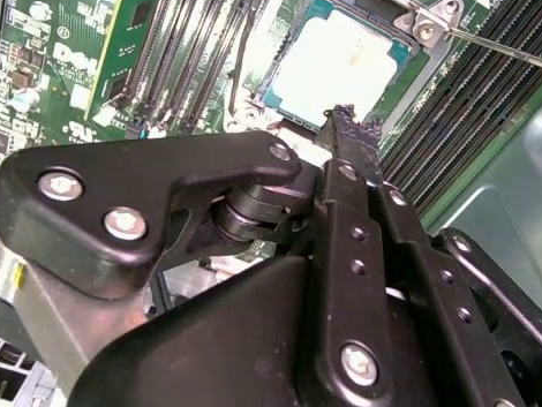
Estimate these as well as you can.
[request] What is the depth value of the cpu at pixel (338, 67)? A rough figure will do.
[reply] Roughly 187 mm.
[request] Find the depth of the point at (246, 185). A rough figure will do.
[reply] Roughly 105 mm.
[request] how far behind the point at (339, 323), depth-wise, is the point at (325, 236)? A rough figure will do.
[reply] Roughly 21 mm.
[request] Camera-to-point at (143, 14) range? A rough figure will do.
[reply] Roughly 175 mm.
[request] The point at (343, 51) — depth? A rough figure will do.
[reply] Roughly 182 mm.
[request] Tell me the distance from the viewpoint to the point at (514, 38). A rough figure will do.
[reply] Roughly 173 mm.
[request] How far away from the viewer does the point at (23, 165) sit? A rough figure will do.
[reply] Roughly 73 mm.
